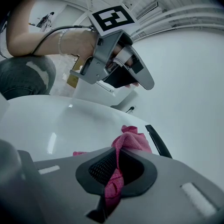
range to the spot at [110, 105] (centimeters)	79
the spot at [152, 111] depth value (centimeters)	51
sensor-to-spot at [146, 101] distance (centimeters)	60
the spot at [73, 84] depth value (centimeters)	92
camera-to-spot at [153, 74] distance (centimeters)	66
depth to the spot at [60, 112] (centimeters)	12
